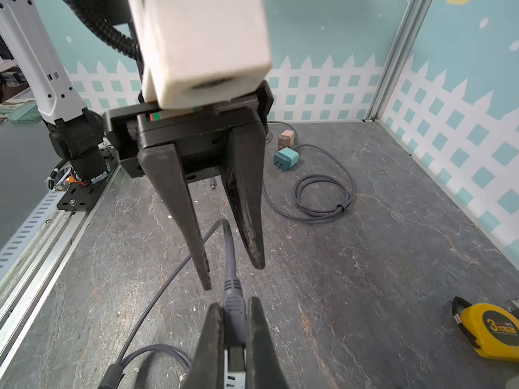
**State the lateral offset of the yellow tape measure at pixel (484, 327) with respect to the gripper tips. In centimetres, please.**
Maybe 29.8cm right.

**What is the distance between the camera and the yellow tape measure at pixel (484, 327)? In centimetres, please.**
26.3cm.

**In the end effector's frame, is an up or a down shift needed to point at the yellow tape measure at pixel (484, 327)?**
Move down.

